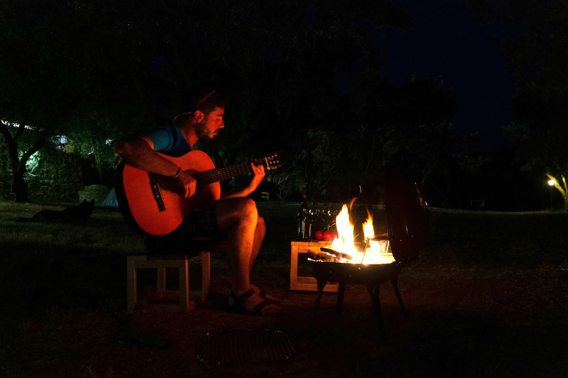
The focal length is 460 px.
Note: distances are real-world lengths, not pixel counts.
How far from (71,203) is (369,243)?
65.4 ft

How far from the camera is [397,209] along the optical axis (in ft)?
10.4

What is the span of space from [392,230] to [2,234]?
8.01 metres

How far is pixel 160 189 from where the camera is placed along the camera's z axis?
146 inches

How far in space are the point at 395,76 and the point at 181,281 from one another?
1711 cm

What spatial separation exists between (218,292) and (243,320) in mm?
1025

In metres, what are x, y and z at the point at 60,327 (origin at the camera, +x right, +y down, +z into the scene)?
(-1.67, 1.03, 3.44)

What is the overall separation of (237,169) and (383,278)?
1.59 metres

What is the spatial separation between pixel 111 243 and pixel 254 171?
4.95 metres

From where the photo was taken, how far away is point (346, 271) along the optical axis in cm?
313

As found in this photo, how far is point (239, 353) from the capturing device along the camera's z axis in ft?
9.62

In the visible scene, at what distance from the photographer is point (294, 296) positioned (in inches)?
181

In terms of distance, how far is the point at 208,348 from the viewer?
9.86 ft

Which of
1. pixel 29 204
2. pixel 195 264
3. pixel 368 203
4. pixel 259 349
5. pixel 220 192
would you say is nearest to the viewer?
pixel 259 349

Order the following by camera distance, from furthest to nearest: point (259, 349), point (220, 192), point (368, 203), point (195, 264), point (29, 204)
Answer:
1. point (29, 204)
2. point (195, 264)
3. point (220, 192)
4. point (368, 203)
5. point (259, 349)

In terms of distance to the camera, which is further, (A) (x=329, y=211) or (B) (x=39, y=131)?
(B) (x=39, y=131)

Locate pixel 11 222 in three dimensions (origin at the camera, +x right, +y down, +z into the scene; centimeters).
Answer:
(-637, 78, 1075)

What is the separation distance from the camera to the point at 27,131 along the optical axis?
18.9 m

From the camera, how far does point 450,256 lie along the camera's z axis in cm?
702

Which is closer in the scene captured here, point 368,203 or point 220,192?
point 368,203

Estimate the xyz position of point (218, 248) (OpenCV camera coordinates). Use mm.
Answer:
(-581, 525, 4082)

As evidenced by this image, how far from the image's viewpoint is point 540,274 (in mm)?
5184
